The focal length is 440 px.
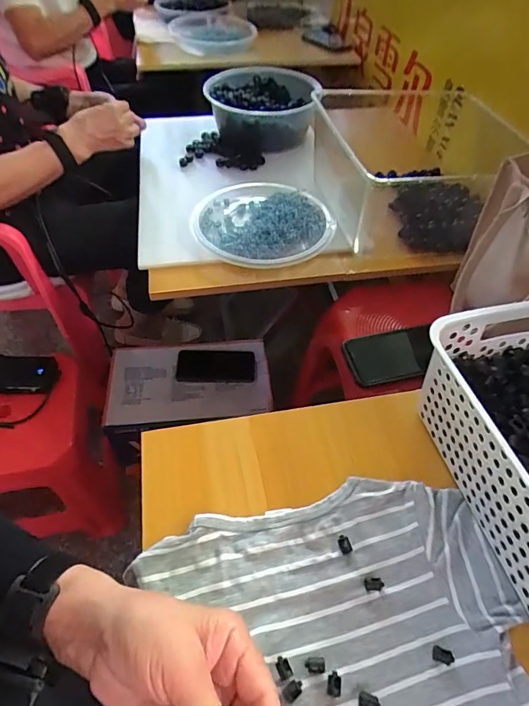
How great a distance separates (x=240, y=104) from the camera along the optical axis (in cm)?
87.9

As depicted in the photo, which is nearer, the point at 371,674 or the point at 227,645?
the point at 227,645

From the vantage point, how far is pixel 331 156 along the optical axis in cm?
79.2

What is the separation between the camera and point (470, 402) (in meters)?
0.359

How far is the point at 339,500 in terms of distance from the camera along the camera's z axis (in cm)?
40.4

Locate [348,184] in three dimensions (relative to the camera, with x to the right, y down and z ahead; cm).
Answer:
(14.7, -29.6, 77.2)

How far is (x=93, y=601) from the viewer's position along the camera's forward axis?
27.7cm

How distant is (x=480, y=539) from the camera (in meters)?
0.383

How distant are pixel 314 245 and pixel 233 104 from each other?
0.406 m

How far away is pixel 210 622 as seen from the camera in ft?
0.904

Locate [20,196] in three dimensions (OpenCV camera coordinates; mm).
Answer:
(-414, -266, 746)

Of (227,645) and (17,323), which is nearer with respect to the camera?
(227,645)

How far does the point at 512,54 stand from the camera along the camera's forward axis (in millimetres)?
969

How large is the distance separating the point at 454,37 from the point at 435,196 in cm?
47.1

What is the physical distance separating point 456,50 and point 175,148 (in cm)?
67.0

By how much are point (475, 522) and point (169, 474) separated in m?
0.299

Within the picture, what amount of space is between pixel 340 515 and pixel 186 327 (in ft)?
3.043

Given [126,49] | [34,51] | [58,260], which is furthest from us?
[126,49]

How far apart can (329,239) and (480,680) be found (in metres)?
0.565

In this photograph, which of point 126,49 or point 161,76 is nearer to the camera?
point 161,76

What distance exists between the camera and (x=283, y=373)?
1060mm

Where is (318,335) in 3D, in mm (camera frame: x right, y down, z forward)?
(93, -30, 760)

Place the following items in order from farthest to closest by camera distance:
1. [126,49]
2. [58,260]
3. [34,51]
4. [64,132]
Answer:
1. [126,49]
2. [34,51]
3. [58,260]
4. [64,132]
